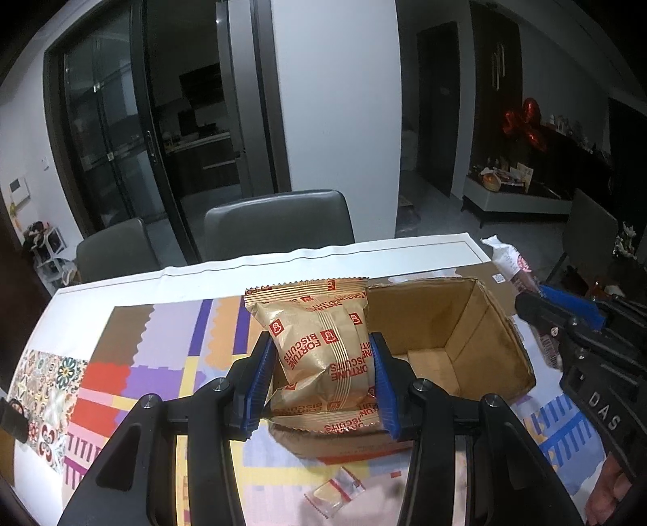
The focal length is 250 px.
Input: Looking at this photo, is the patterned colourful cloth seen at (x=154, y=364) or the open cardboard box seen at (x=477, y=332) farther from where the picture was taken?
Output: the patterned colourful cloth
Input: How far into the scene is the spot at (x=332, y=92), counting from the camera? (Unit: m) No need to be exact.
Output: 0.94 m
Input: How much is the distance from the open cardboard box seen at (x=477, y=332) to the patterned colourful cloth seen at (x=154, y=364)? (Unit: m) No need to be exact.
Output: 0.51 m
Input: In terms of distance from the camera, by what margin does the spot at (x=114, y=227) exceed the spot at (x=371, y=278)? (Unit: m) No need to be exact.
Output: 0.10 m
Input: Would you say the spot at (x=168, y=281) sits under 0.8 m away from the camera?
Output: yes
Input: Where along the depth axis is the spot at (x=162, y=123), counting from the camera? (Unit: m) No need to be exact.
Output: 2.52 m
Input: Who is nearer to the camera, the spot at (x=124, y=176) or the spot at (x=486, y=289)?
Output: the spot at (x=486, y=289)
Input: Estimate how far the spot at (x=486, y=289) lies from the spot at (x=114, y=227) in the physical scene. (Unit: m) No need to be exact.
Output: 0.95 m
